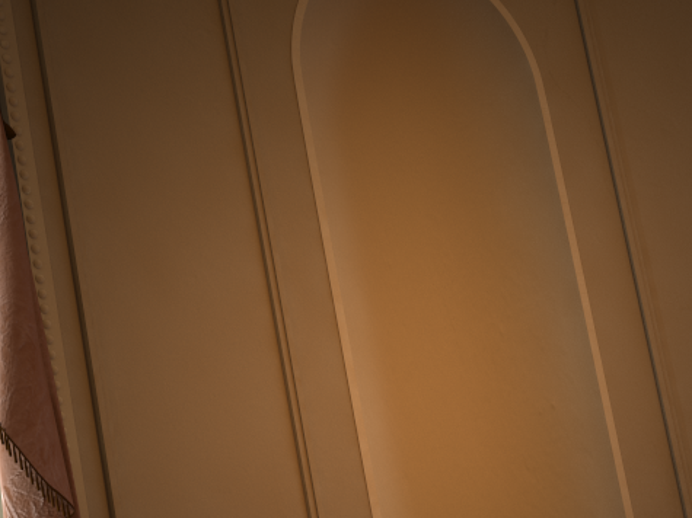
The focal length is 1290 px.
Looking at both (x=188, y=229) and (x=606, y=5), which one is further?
(x=606, y=5)

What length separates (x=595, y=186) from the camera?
4501 millimetres

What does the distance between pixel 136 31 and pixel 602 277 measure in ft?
5.70

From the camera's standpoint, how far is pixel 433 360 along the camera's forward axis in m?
4.58

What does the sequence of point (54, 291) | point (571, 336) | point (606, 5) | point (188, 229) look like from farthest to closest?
point (606, 5)
point (571, 336)
point (188, 229)
point (54, 291)

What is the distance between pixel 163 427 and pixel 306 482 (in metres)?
0.48

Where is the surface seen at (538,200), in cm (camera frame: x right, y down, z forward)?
(67, -20, 454)

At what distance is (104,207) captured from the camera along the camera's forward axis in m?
3.51

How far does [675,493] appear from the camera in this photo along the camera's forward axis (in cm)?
424

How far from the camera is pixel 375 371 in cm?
446

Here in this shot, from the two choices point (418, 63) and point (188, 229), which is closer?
point (188, 229)

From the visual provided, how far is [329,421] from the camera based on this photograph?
3792 millimetres

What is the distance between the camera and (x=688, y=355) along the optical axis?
173 inches

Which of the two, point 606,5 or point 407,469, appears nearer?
point 407,469

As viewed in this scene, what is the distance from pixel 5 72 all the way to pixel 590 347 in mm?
2063

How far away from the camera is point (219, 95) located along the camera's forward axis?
3.92m

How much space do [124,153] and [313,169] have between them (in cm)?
66

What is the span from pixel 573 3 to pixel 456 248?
37.6 inches

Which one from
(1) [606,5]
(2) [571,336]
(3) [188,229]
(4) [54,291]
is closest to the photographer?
(4) [54,291]

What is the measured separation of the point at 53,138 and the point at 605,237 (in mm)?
1947

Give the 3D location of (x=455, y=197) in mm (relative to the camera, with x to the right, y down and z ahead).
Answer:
(397, -221, 4728)

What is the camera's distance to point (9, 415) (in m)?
2.98

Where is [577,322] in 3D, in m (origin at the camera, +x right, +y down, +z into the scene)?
(0.79, 0.21, 4.37)
